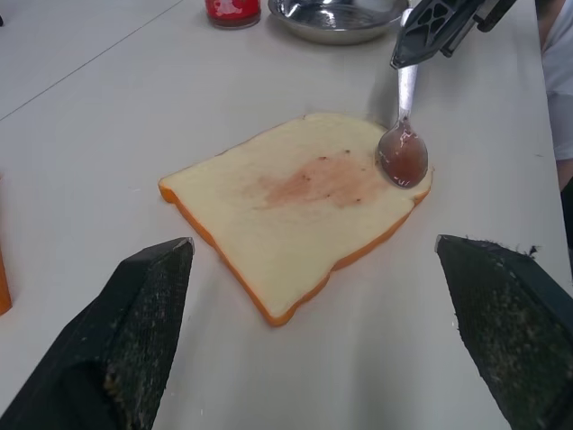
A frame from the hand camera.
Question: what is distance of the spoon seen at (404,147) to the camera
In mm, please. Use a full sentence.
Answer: Seen from the camera, the spoon seen at (404,147) lies at a depth of 202 mm.

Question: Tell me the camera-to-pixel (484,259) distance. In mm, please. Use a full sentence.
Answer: From where the picture was taken, pixel (484,259) is about 78 mm away.

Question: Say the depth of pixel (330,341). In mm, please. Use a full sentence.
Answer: In this image, the depth of pixel (330,341) is roughly 156 mm.

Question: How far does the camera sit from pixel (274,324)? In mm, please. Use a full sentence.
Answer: Measured from the camera, pixel (274,324) is 155 mm away.

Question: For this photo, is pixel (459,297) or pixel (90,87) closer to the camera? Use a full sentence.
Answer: Between pixel (459,297) and pixel (90,87), the one more in the foreground is pixel (459,297).

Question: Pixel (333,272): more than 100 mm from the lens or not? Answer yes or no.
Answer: Yes.

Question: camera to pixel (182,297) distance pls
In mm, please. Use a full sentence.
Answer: Pixel (182,297) is at a depth of 91 mm.

